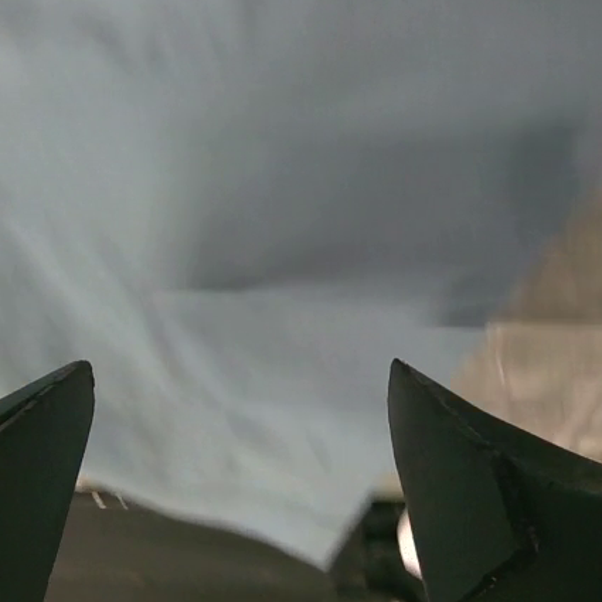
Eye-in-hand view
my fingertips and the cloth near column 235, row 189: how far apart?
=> 51 mm.
